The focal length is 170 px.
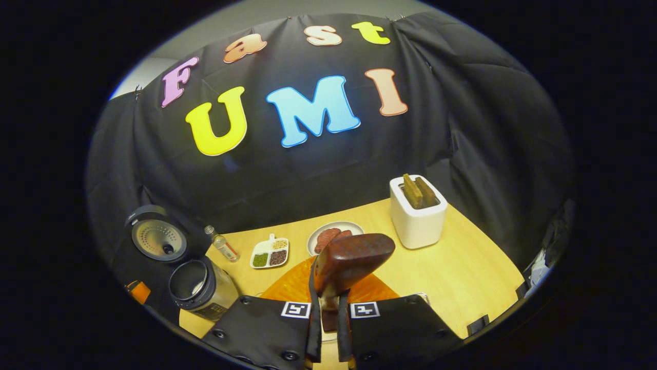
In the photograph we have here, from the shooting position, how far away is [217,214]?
707 millimetres

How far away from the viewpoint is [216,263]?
0.52 meters

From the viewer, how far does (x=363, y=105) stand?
2.175 feet

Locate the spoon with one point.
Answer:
(351,262)

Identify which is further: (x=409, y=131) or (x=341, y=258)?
(x=409, y=131)

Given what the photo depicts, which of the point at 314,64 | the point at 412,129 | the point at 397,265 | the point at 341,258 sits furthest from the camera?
the point at 412,129

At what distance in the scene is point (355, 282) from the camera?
0.07 metres

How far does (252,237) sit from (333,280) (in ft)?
2.40

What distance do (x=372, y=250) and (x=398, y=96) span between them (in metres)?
0.87

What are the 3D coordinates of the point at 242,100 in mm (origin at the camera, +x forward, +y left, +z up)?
(550, 382, 430)

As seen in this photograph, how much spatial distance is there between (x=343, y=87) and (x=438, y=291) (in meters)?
0.90

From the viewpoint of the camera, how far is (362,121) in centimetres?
69.3

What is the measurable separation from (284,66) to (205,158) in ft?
1.96

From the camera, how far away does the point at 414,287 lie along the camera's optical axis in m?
0.30

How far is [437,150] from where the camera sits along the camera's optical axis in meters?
0.74

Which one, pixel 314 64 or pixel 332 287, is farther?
pixel 314 64

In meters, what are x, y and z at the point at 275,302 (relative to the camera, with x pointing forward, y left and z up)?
(0.061, 0.028, -0.066)

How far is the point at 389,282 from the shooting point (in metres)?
0.34
